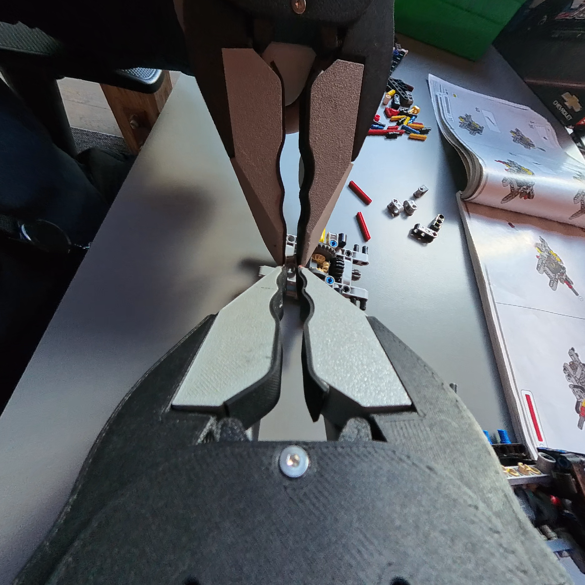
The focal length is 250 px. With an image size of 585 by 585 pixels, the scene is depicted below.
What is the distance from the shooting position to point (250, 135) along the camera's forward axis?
0.116 m

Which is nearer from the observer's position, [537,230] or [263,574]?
[263,574]

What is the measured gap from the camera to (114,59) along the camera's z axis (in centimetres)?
23.5

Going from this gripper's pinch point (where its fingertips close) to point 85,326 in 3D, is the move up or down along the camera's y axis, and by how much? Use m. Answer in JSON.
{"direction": "down", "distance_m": 0.036}

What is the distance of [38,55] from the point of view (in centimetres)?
26.3

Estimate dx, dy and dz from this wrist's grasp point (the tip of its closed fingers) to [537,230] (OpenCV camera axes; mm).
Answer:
(274, -55, 122)

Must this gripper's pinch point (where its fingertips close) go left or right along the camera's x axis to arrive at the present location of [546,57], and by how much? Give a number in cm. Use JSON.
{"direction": "right", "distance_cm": 43.4}

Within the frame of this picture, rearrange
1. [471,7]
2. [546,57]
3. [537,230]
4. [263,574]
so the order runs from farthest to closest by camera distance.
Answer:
[546,57] > [471,7] > [537,230] > [263,574]

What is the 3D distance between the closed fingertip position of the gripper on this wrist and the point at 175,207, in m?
0.127

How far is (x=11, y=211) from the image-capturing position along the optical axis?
0.582ft

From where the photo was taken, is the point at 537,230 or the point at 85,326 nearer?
the point at 85,326

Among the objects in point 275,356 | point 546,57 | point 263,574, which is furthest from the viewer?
point 546,57

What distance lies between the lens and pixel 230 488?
0.046 meters

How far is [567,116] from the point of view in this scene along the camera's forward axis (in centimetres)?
40.1

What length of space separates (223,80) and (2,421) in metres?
0.207

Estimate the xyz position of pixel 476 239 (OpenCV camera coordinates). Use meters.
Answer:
(0.188, -0.055, 0.252)

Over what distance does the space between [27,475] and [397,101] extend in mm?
488

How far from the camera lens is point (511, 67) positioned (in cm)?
46.9

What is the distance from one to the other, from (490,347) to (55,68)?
0.530 meters

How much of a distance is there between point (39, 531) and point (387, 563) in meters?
0.175

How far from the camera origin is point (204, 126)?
0.832ft

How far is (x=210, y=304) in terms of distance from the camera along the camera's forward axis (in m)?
0.180

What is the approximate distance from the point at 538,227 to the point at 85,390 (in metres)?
0.440

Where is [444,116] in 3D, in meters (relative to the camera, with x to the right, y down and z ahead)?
(0.212, -0.245, 0.343)

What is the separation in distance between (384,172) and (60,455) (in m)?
0.351

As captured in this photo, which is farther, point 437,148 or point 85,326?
point 437,148

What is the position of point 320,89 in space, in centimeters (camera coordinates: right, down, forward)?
(1.3, -9.5, 11.4)
